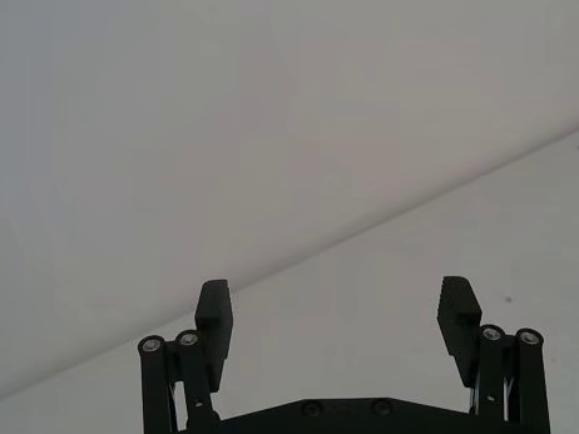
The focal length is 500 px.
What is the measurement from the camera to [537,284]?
0.338 metres

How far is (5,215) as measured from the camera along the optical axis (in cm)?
31.5

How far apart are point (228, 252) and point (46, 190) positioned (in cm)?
14.4

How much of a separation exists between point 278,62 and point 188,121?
0.272ft

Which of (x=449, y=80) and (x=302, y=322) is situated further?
(x=449, y=80)

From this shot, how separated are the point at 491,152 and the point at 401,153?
0.128 m

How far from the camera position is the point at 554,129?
22.58 inches

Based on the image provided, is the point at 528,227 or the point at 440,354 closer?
the point at 440,354

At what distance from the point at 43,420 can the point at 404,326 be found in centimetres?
22.9

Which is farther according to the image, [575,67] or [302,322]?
[575,67]

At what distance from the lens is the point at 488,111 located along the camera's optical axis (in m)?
0.505

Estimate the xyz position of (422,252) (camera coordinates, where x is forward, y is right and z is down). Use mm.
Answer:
(391, 108, 29)

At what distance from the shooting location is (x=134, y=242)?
0.366 meters

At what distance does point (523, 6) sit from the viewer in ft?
1.545

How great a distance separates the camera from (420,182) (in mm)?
494

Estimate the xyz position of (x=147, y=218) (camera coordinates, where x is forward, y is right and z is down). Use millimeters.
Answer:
(364, -103, 2)

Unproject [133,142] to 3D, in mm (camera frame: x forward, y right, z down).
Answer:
(341, -105, -50)

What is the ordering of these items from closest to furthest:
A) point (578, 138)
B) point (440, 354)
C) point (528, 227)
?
point (440, 354) → point (528, 227) → point (578, 138)

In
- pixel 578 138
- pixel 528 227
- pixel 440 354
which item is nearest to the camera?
pixel 440 354

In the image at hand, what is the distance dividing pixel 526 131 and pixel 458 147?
10.9 cm

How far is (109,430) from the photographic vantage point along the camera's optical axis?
0.930 feet

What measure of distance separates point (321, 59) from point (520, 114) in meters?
0.267

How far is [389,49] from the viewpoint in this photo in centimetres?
42.1
